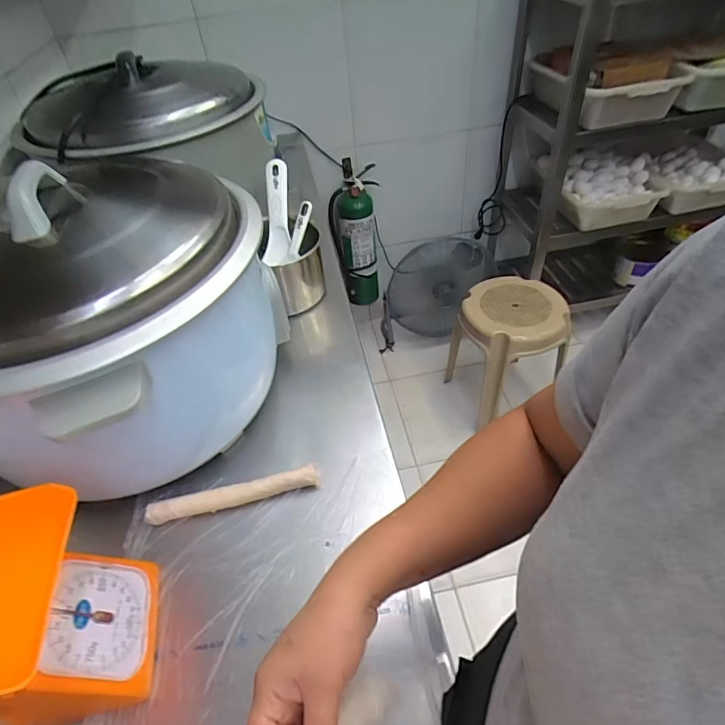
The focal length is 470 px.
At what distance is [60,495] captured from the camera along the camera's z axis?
0.43 meters

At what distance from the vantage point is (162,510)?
56.3 cm

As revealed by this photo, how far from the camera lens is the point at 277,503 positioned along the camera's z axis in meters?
0.58

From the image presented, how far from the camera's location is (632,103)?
3.717ft

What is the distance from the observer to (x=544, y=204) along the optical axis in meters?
1.40

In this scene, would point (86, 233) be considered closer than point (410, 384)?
Yes

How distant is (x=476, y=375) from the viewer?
1866mm

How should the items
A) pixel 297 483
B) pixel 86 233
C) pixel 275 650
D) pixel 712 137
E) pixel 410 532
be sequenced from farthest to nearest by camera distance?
1. pixel 712 137
2. pixel 297 483
3. pixel 86 233
4. pixel 410 532
5. pixel 275 650

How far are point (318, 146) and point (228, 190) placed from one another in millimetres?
1038

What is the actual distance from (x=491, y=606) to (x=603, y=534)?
12.13 inches

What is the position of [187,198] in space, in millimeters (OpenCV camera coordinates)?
(-223, -210, 595)

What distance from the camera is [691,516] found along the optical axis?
17.8 centimetres

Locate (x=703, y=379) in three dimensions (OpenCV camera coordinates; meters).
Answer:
(0.143, 0.007, 0.195)

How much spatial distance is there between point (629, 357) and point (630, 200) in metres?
1.40

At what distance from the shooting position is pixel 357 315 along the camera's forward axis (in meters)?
2.11

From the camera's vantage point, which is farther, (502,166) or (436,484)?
(502,166)

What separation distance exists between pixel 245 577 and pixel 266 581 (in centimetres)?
2.6

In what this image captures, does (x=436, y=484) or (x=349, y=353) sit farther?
(x=349, y=353)

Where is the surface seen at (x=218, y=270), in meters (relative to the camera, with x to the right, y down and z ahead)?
(-0.147, -0.094, 0.475)

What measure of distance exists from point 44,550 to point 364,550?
0.29 meters

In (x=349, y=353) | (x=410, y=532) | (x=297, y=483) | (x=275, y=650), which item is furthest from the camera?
(x=349, y=353)

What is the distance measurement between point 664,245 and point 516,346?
2.789 ft

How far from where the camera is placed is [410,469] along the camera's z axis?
1.60 m
